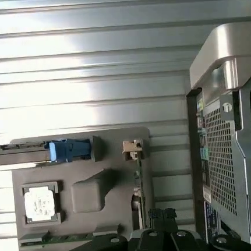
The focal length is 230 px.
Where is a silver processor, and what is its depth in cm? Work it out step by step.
Position in the image: (41, 203)
Opposite edges: (38, 187), (41, 220)
Apparent size = √((41 − 38)² + (220 − 187)²) = 33 px
Actual size ≈ 4.9 cm
Depth = focal length × actual size / apparent size = 230 × 4.9 / 33 = 34.2 cm
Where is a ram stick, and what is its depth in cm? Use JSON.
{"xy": [69, 237], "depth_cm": 34.8}
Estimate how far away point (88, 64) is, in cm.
36.5
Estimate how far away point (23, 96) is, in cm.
36.4
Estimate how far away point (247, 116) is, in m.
0.214
